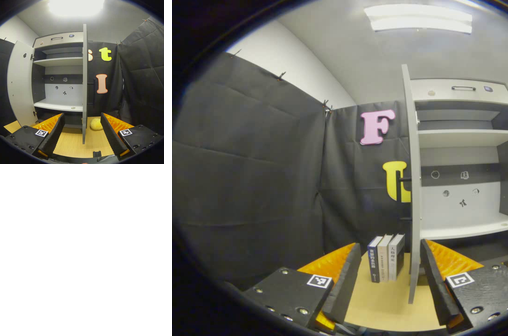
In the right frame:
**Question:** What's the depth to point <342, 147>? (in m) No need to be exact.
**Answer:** 1.11 m

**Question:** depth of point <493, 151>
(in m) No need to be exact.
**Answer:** 0.44 m

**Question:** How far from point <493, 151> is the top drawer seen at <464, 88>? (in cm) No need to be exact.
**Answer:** 41 cm

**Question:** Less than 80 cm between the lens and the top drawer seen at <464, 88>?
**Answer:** yes

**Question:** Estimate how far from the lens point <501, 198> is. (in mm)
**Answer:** 396 mm

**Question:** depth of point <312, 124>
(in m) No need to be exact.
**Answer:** 1.20 m

